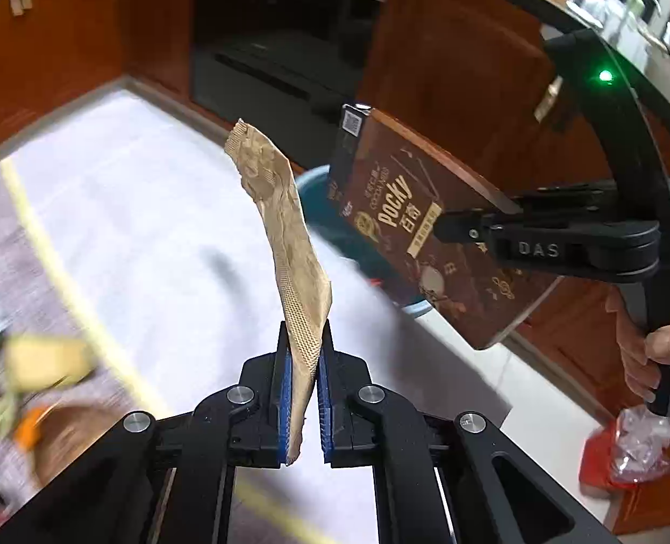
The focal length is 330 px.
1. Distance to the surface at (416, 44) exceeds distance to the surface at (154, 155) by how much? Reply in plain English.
About 18.8 centimetres further away.
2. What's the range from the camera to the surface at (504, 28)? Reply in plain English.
Depth: 38.3 centimetres.
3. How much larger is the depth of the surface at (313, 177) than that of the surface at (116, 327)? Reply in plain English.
That's about 21.6 centimetres.
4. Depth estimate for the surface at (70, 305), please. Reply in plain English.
Depth: 20.3 centimetres.
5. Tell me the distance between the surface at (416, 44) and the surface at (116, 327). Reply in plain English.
It comes to 63.3 centimetres.
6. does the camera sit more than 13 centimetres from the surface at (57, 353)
yes
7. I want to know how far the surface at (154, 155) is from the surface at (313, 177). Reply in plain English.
My estimate is 20.6 centimetres.
